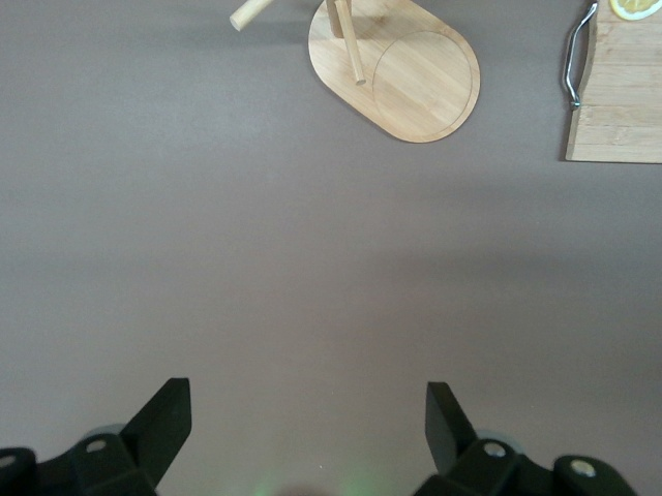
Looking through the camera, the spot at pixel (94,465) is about 0.096 meters away.
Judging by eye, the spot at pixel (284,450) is 0.638 meters from the camera.
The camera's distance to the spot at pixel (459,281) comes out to 0.555 meters.
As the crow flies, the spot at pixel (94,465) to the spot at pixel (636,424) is 0.754 meters.
